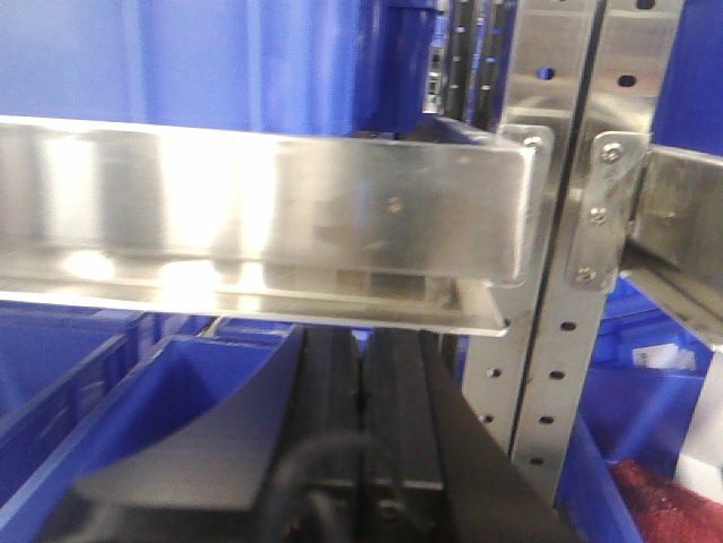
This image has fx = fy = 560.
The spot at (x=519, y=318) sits 452 millimeters from the camera.
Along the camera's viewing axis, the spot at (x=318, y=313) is 305 millimeters out.
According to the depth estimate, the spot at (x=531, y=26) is 357 millimeters from the camera.
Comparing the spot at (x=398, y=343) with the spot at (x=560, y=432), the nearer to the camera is the spot at (x=398, y=343).
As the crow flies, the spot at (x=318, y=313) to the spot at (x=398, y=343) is 202 millimeters.
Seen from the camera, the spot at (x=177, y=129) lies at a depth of 284 millimeters.
